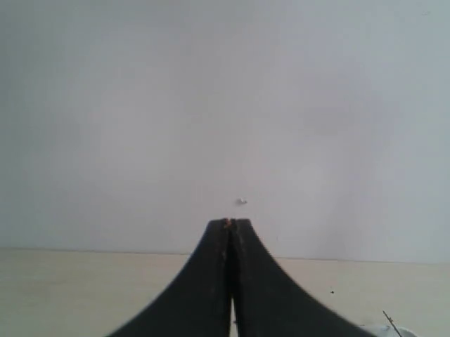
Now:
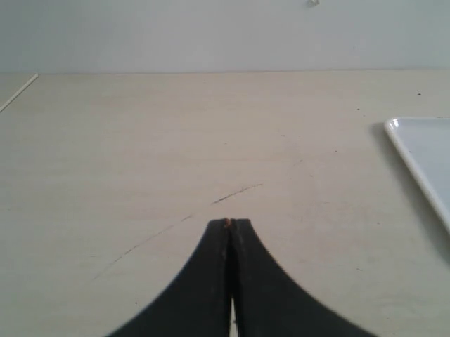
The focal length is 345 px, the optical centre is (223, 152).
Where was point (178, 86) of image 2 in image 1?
[111, 276]
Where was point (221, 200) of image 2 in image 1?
out of view
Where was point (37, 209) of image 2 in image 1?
out of view
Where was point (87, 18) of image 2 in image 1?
[29, 207]
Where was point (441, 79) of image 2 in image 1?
[350, 275]
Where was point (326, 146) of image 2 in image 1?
out of view
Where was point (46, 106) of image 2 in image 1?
out of view
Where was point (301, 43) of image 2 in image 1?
hidden
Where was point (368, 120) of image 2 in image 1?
hidden
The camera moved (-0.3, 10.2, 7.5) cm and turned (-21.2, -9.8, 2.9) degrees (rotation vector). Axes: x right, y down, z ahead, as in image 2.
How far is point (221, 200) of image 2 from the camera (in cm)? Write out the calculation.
Same point in image 1: out of view, so can't triangulate
Estimated depth ~ 38.1 cm
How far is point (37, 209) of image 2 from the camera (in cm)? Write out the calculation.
Same point in image 1: out of view, so can't triangulate
Estimated depth ~ 37.2 cm
